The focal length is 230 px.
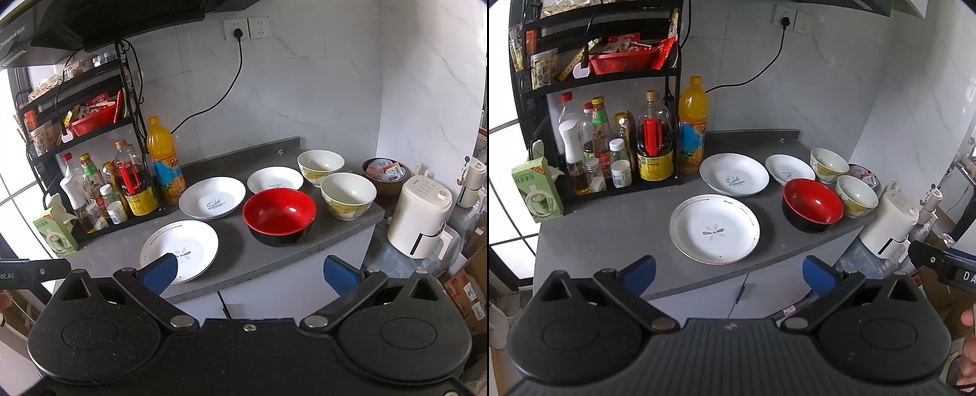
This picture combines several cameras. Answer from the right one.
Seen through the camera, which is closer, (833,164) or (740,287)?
(740,287)

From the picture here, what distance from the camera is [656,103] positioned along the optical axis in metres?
0.499

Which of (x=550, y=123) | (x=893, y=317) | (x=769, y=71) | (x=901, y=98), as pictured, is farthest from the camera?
(x=901, y=98)

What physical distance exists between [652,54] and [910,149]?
1279 mm

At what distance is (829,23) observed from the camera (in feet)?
2.070

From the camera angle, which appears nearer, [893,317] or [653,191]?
[893,317]

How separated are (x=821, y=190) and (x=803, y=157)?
0.312 m

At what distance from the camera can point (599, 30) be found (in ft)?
1.230

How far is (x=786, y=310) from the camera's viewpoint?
1069 millimetres

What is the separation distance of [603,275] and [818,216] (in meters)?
0.589

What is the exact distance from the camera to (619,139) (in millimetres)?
512

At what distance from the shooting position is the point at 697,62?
607 millimetres

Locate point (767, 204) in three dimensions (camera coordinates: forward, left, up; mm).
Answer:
(626, -102, -7)

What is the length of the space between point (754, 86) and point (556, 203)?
0.739m

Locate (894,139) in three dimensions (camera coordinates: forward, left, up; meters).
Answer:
(1.005, -0.943, 0.362)

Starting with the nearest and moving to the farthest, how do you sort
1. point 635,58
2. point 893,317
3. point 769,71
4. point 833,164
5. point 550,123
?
point 893,317
point 635,58
point 550,123
point 769,71
point 833,164

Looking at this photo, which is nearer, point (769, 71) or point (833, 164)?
point (769, 71)

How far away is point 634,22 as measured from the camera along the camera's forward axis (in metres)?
0.415

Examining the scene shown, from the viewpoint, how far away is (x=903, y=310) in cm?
5.3

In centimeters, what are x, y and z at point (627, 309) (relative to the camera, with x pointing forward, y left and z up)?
(6.4, 3.5, -3.6)

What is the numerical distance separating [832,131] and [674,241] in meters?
1.024

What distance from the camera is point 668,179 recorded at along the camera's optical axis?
60.6 cm

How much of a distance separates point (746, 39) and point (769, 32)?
9.7cm
